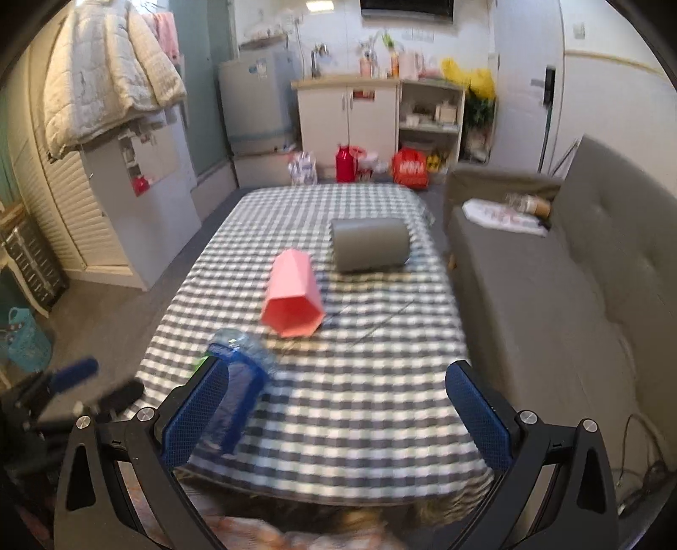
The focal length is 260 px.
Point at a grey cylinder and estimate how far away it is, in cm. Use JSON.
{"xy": [370, 243], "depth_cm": 31.9}
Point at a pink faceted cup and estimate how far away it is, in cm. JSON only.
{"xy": [294, 296], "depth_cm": 25.0}
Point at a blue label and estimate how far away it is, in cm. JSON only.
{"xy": [241, 381], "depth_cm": 19.2}
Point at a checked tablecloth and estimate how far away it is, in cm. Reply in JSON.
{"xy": [360, 402], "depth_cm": 22.6}
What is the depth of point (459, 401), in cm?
8.9
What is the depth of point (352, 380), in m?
0.242
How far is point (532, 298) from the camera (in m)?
0.557
